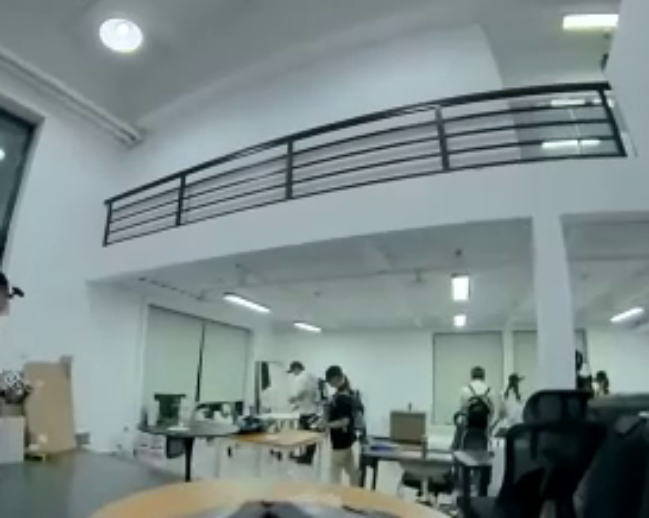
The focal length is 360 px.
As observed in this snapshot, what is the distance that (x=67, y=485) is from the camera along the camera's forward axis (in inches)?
89.87

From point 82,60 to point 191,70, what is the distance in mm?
1504

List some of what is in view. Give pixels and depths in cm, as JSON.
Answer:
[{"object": "tabletop", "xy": [205, 500], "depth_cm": 86.7}]

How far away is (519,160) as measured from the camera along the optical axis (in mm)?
2880

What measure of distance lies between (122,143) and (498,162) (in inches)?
197.01

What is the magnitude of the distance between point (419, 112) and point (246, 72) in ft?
7.41

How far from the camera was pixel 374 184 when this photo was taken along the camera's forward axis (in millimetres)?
3111

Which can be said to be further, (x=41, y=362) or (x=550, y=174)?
(x=41, y=362)

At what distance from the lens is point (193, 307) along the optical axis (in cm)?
600.9

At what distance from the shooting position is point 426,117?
3.35 m

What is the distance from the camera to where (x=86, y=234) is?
14.031 feet

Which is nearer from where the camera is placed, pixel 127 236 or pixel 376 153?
pixel 376 153

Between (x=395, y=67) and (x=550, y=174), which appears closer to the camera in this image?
(x=550, y=174)

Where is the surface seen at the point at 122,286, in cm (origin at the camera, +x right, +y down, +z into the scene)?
(-292.1, 32.2, 470.7)

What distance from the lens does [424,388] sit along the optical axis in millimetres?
6099

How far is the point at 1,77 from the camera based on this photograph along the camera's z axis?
321.8cm

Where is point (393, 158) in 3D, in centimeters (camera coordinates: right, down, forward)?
(63.5, -93.1, 334.0)

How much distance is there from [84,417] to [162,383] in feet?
5.06
